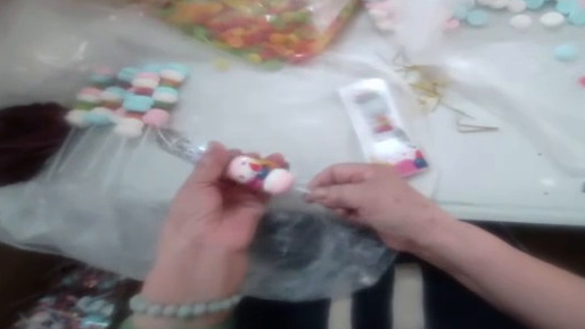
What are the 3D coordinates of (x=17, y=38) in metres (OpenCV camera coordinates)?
(-0.315, -0.195, 0.451)

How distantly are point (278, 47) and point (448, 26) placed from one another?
0.223 meters

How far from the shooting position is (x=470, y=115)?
1.272 ft

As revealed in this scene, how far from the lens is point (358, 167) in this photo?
324mm

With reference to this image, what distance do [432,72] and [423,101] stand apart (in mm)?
53

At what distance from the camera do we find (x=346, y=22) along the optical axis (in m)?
0.438

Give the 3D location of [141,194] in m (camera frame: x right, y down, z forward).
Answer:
(-0.158, 0.036, 0.451)

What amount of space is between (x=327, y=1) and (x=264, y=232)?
1.135 feet

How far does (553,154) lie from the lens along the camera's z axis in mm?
361

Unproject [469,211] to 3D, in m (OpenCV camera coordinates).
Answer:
(0.185, 0.067, 0.378)

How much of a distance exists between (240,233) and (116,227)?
0.455ft

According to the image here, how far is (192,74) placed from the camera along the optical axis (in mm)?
487

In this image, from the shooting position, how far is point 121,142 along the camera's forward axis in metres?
0.474

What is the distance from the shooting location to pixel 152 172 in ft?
1.543

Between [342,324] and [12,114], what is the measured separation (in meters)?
0.480

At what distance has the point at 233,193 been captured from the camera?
0.363 metres

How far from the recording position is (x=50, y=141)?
0.496 meters

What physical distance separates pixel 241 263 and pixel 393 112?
0.243 metres
